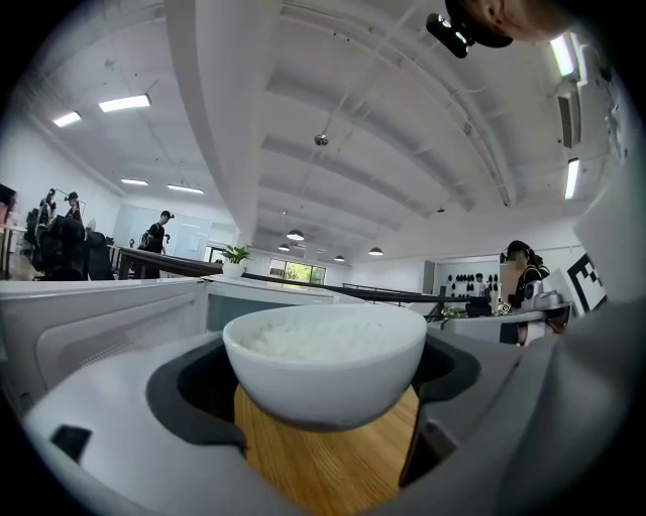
the surface at column 344, row 133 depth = 2.30 metres
depth of the surface at column 352, row 260 = 6.32 metres
depth at the surface at column 286, row 168 = 3.38 metres
estimated depth of the surface at column 320, row 136 = 1.69 metres
nearer the camera, the surface at column 415, row 213 or the surface at column 352, row 265 = the surface at column 415, row 213
